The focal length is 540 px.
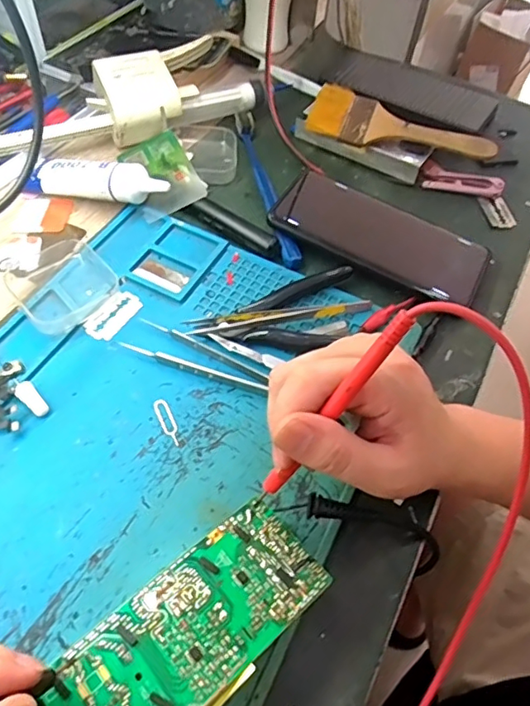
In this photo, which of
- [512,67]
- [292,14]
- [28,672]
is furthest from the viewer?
[512,67]

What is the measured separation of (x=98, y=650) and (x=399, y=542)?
160 mm

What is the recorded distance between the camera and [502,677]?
490 millimetres

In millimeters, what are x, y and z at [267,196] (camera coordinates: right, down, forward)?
(2, -132, 452)

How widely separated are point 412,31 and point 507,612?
112.0 centimetres

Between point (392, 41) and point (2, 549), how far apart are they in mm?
1269

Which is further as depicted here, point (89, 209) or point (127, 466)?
point (89, 209)

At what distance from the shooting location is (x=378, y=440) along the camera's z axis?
0.253m

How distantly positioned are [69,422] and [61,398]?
0.018 meters

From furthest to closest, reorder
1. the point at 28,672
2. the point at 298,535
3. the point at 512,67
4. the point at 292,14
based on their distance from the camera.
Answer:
1. the point at 512,67
2. the point at 292,14
3. the point at 298,535
4. the point at 28,672

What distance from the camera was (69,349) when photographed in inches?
14.05

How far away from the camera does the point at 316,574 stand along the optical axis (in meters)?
0.266

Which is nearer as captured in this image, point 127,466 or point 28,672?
point 28,672

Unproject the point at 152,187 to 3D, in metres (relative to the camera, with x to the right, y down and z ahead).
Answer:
(-0.087, -0.128, 0.416)

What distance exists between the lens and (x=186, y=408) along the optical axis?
339 millimetres

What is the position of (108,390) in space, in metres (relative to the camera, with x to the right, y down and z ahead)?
(-0.099, 0.024, 0.343)

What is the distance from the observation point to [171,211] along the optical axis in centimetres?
43.1

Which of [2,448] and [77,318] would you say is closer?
[2,448]

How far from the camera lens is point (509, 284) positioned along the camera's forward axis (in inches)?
16.47

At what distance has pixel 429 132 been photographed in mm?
475

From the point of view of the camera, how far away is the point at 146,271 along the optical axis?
0.400m

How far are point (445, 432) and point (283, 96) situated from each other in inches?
16.90

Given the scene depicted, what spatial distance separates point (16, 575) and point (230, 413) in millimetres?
143
